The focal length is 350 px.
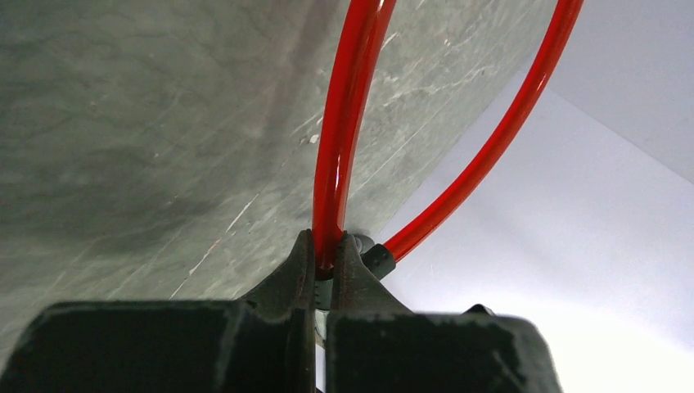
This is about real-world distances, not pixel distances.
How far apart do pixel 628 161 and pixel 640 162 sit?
0.021m

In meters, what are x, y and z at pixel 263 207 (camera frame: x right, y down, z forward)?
(-0.042, 0.004, 0.179)

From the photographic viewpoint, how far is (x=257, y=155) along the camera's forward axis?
14.1cm

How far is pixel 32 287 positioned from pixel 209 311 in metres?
0.096

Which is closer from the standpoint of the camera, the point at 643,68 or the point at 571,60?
the point at 643,68

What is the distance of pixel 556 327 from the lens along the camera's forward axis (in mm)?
710

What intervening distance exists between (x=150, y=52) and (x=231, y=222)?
0.097 metres

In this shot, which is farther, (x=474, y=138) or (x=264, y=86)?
(x=474, y=138)

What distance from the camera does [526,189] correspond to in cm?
75.7

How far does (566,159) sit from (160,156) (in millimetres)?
839

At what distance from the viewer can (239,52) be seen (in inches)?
3.79

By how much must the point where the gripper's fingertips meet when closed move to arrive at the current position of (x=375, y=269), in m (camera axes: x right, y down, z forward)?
(0.021, 0.019, 0.032)

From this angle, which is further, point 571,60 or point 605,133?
point 605,133

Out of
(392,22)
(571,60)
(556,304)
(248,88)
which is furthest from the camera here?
(556,304)

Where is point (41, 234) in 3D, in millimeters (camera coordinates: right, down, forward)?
(-75, 9, 86)

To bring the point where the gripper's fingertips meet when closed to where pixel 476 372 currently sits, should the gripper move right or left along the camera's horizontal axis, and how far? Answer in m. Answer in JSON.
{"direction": "right", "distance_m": 0.017}

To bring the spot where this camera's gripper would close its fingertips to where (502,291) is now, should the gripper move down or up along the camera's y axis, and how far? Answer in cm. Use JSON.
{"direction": "down", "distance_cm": 17.6}

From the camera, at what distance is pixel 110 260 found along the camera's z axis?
11.3 centimetres

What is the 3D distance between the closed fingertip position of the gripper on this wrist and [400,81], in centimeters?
11.6

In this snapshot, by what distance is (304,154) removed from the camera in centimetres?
17.5

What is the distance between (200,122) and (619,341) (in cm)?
87.8

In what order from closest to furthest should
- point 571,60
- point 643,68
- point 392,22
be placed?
1. point 392,22
2. point 643,68
3. point 571,60

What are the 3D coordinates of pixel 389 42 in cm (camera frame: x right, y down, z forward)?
(2.0, -7.3, 16.5)

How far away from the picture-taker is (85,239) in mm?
98

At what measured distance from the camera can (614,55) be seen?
58.8cm

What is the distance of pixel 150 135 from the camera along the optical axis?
0.091 metres

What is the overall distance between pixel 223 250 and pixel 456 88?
288 mm
